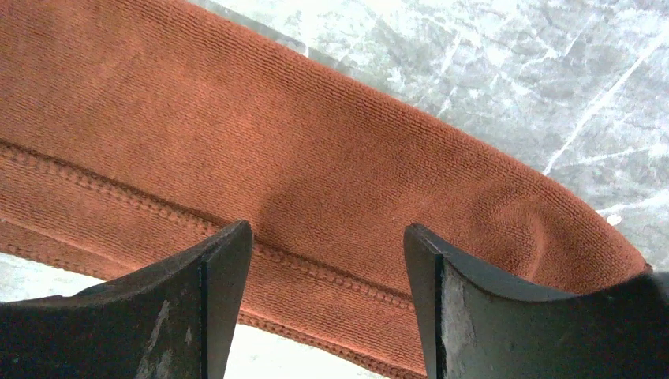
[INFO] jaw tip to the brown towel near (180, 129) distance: 3.2 inches.
